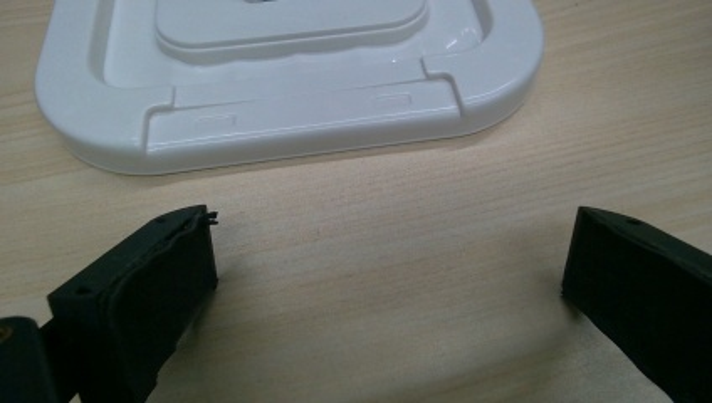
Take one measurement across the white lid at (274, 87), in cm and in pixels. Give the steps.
True size ≈ 15.9 cm
Edges: (37, 87), (528, 87)
Size in the image = 528 − 37 = 491 px
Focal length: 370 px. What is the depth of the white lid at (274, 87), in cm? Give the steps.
Distance from the camera = focal length × true size / size in the image = 370 × 15.9 / 491 = 12.0 cm
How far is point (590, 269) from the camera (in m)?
0.079
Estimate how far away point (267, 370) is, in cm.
9.0
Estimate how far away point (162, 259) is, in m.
0.067
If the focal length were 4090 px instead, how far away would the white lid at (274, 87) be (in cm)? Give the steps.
Distance from the camera = focal length × true size / size in the image = 4090 × 15.9 / 491 = 132.4 cm
